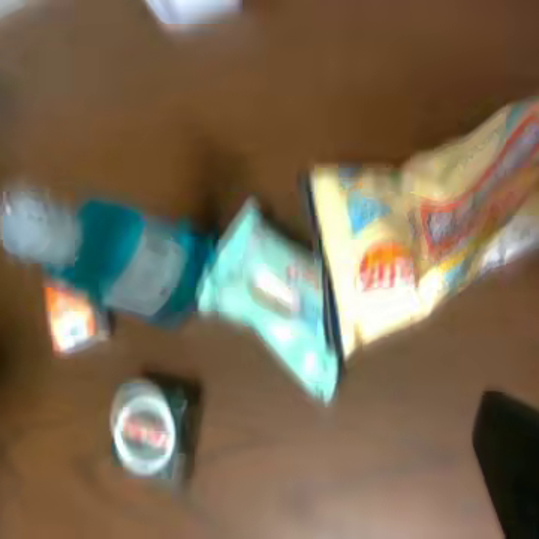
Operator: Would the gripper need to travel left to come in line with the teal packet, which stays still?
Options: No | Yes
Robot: No
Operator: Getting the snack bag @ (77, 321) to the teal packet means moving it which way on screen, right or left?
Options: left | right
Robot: right
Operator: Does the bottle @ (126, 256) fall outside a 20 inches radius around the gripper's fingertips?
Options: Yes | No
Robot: No
